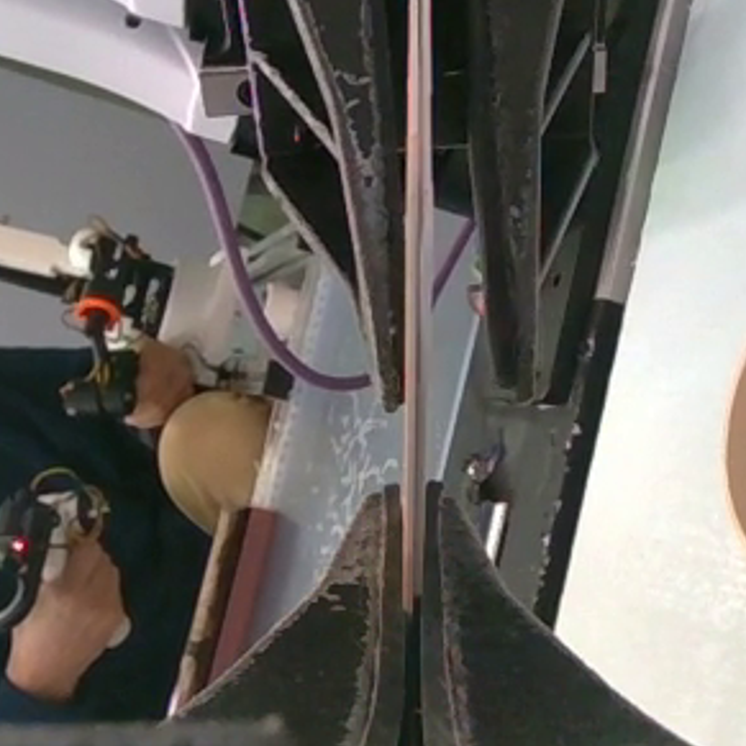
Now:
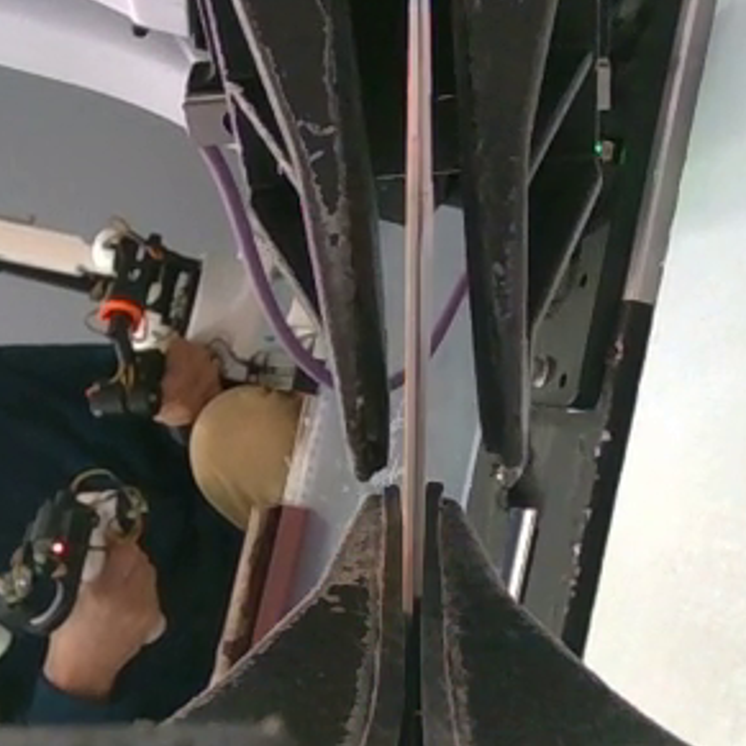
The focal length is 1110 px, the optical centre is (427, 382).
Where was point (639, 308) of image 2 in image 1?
[610, 307]
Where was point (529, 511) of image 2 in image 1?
[499, 505]
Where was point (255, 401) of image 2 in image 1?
[225, 405]
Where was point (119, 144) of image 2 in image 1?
[93, 147]
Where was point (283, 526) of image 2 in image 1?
[251, 528]
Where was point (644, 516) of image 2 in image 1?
[613, 505]
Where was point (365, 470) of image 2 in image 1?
moved
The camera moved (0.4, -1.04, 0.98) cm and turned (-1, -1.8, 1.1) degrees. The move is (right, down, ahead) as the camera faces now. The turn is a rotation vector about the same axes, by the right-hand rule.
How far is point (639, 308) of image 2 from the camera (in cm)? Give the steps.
In image 1: (610, 307)
Lens distortion: small
With the camera's turn undone = (610, 307) rotated by (1, 1.8, -1.1) degrees = (645, 283)
Disparity in y = 283 - 308 = -25 px
Pixels from centre = 283 - 382 = -99 px
Depth = (focal length * move down - pixels from centre * move ahead) / disparity = (1110 * (-1.04) - (-99) * 0.98) / (-25) = (-1154.4 - (-97.02)) / (-25) = -1057.38 / (-25) = 42.3 cm
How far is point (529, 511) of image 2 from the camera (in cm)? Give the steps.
In image 1: (499, 505)
Lens distortion: small
With the camera's turn undone = (499, 505) rotated by (1, 1.8, -1.1) degrees = (536, 484)
Disparity in y = 484 - 511 = -27 px
Pixels from centre = 484 - 382 = 102 px
Depth = (focal length * move down - pixels from centre * move ahead) / disparity = (1110 * (-1.04) - 102 * 0.98) / (-27) = (-1154.4 - 99.96) / (-27) = -1254.36 / (-27) = 46.5 cm
